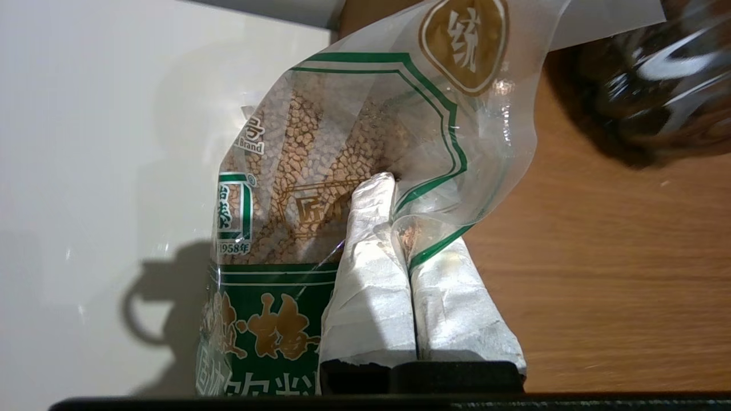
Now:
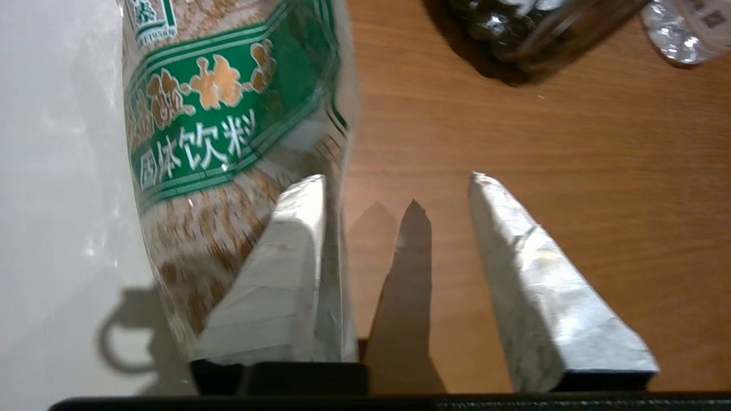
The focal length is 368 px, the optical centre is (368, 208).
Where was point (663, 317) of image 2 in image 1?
out of view
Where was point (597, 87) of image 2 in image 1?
[729, 174]
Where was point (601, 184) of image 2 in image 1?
[726, 295]
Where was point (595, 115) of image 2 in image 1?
[724, 209]
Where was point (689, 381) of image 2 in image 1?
out of view
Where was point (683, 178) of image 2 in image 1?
out of view
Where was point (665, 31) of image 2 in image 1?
out of view
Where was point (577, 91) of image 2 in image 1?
[706, 178]
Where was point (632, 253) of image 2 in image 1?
out of view
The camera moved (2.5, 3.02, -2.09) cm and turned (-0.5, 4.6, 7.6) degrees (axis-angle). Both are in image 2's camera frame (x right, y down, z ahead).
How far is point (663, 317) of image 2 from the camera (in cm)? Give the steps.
Match in image 1: out of view, so can't triangulate
Depth by eye ≈ 19.9 cm
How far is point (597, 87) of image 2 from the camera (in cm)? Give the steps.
Match in image 1: (729, 174)
Lens distortion: small
With the camera's turn undone = (729, 174) rotated by (0.5, -4.6, -7.6) degrees = (669, 131)
Shift in x = 669 − 597 = 72 px
Pixels from centre = 669 − 368 = 301 px
Depth = (focal length × move right − pixels from centre × move ahead) ÷ shift = (368 × 2.5 − 301 × (-2.09)) ÷ 72 = (920 − (-629.09)) ÷ 72 = 1549.09 ÷ 72 = 21.5 cm
